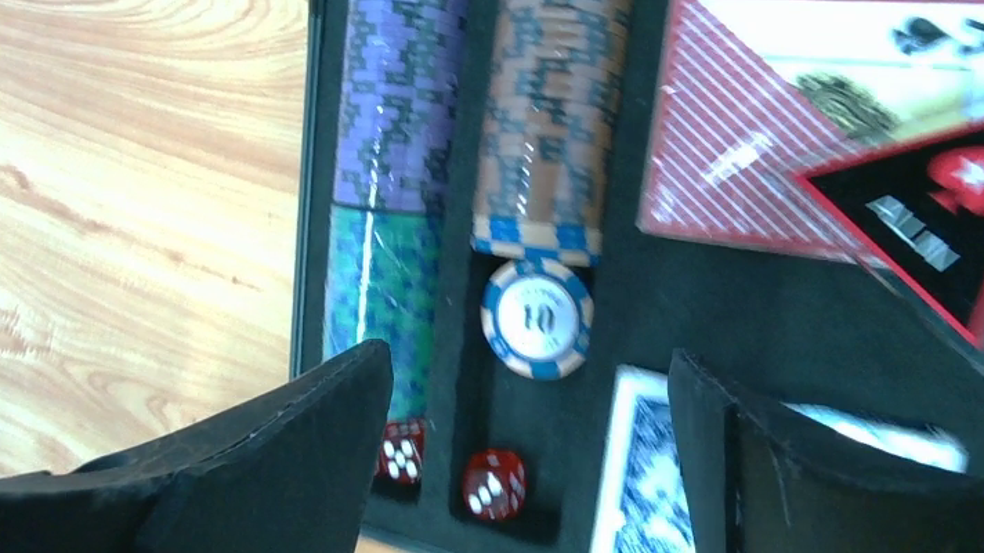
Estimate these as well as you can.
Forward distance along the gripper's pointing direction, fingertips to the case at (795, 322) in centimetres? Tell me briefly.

1.4 centimetres in the pointing direction.

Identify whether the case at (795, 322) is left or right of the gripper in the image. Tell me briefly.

Hmm, right.

